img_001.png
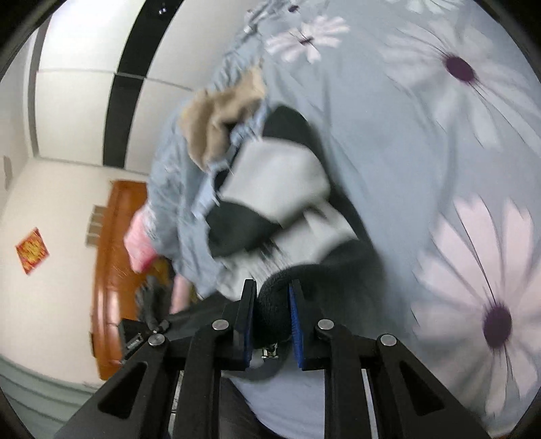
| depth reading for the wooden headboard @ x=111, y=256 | 1.274 m. |
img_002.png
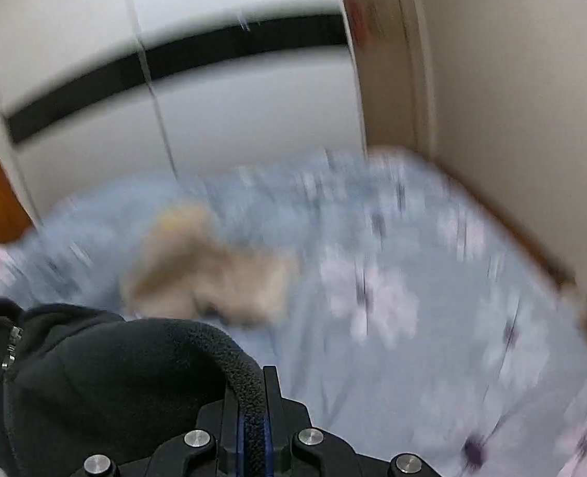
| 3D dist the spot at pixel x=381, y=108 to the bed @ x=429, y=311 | 2.923 m. |
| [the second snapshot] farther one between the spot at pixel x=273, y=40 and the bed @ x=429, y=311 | The spot at pixel x=273, y=40. |
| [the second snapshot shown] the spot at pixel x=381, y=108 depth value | 2.976 m. |
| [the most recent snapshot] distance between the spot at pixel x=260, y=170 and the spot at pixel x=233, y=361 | 1.111 m. |
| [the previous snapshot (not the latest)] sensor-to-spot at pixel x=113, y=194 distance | 1.543 m. |
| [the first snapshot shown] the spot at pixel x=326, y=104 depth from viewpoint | 0.253 m. |
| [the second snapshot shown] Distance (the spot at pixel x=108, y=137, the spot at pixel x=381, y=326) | 1.772 m. |
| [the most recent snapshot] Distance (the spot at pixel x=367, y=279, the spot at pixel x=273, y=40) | 1.412 m. |
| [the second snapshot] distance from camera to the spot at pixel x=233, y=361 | 0.101 m. |
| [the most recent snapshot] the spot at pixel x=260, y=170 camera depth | 1.167 m. |
